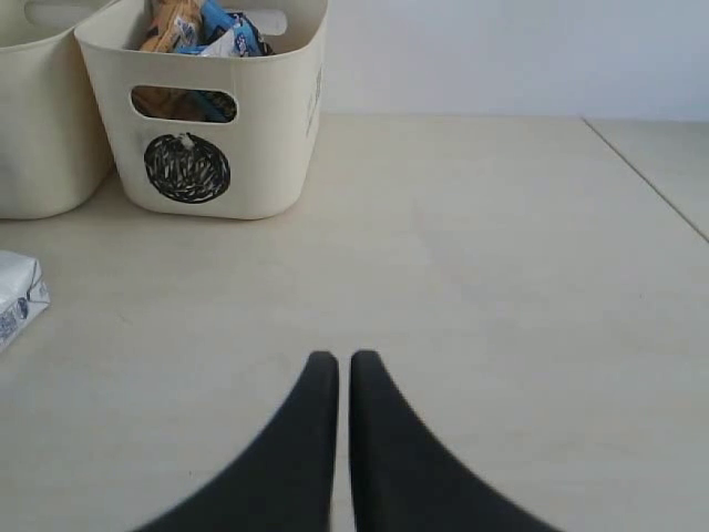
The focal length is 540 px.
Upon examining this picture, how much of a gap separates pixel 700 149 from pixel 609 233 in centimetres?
26.1

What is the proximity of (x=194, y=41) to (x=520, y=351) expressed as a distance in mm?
390

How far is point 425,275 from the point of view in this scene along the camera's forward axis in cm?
42.9

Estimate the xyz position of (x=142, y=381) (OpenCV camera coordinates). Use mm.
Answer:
(-127, 84, 331)

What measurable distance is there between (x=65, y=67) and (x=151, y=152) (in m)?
0.084

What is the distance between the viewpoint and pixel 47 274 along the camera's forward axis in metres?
0.406

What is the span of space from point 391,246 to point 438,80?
0.943 feet

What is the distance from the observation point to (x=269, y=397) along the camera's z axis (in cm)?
32.7

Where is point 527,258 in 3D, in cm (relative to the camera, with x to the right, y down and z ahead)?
(14.5, 1.3, 45.4)

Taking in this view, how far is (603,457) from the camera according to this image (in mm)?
307

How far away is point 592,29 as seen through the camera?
0.626 m

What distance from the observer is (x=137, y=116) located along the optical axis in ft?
1.344

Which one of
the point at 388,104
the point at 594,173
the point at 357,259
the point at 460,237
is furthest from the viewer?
the point at 388,104

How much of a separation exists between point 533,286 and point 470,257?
0.055 metres

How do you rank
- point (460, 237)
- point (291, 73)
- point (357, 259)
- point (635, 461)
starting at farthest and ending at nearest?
1. point (460, 237)
2. point (357, 259)
3. point (291, 73)
4. point (635, 461)

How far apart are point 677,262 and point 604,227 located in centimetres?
6.5

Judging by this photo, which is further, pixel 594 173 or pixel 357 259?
pixel 594 173

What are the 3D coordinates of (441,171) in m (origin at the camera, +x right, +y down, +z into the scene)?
(0.093, -0.075, 0.571)

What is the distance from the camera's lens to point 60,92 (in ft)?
1.354

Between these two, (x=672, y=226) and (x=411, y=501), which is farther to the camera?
(x=672, y=226)

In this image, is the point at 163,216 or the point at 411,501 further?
the point at 163,216

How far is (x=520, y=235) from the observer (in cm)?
48.0

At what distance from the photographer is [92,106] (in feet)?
1.479
